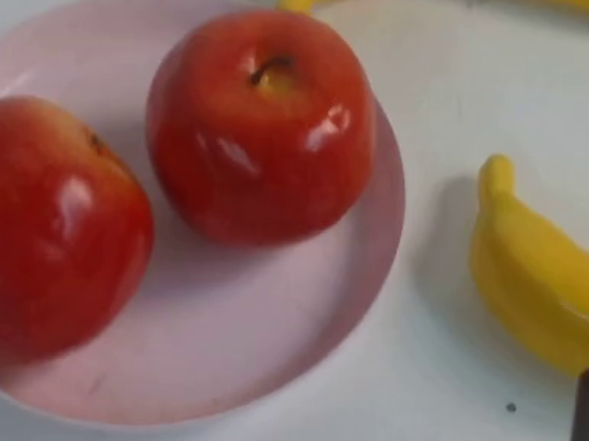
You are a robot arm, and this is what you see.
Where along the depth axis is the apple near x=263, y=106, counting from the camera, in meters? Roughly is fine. 0.28 metres
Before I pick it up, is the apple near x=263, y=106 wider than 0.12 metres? no
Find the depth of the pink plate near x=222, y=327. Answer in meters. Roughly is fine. 0.33 metres
